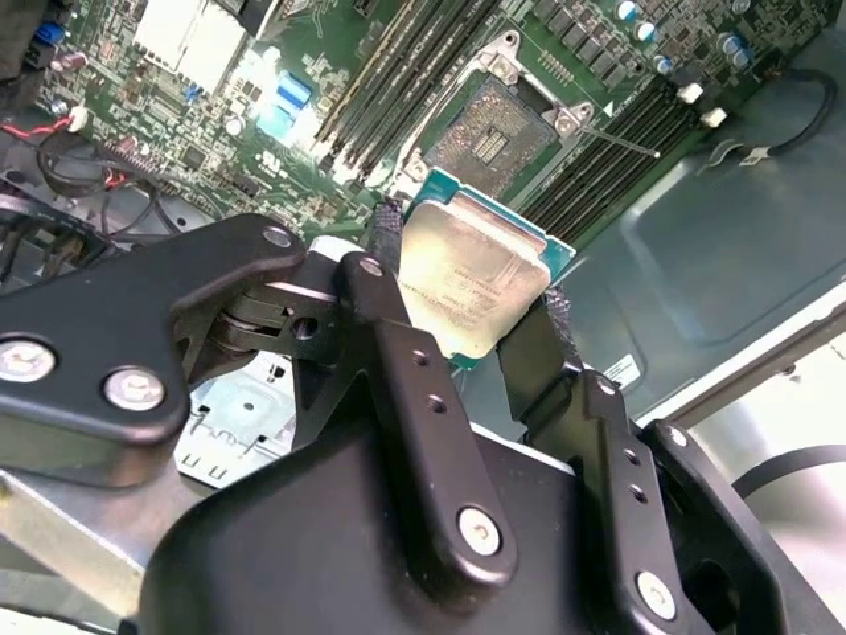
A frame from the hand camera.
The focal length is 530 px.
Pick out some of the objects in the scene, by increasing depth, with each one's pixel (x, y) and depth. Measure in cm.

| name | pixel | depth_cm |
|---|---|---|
| black cable | [816, 74] | 23.9 |
| black cable | [38, 211] | 24.5 |
| black RAM slot | [468, 29] | 26.3 |
| blue connector | [50, 33] | 26.5 |
| green motherboard | [562, 114] | 28.3 |
| metal CPU socket | [496, 135] | 29.3 |
| black cable | [57, 147] | 30.0 |
| red wire | [114, 180] | 30.9 |

